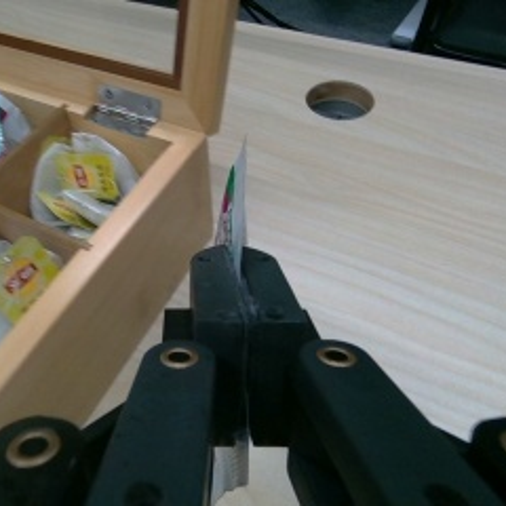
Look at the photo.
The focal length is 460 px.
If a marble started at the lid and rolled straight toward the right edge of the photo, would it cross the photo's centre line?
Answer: Yes
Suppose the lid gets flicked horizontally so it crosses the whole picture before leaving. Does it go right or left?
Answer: Right
